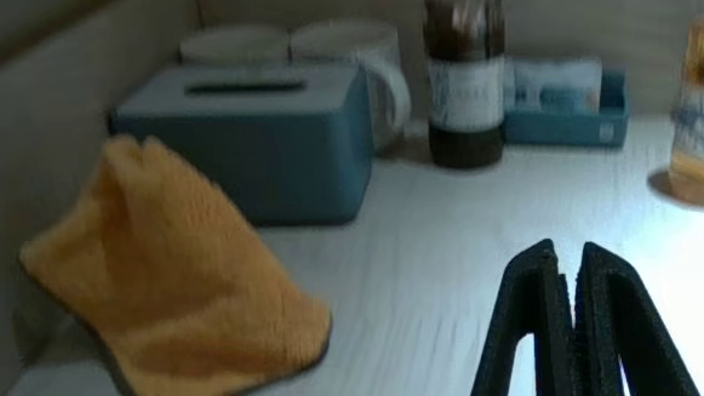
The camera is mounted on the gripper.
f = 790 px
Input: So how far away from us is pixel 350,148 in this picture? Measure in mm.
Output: around 569 mm
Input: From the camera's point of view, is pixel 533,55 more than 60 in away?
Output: no
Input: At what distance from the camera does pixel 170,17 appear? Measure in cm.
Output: around 68.7 cm
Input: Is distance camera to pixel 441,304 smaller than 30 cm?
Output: no
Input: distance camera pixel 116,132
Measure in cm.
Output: around 57.4 cm
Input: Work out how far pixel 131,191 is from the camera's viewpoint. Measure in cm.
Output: around 43.0 cm
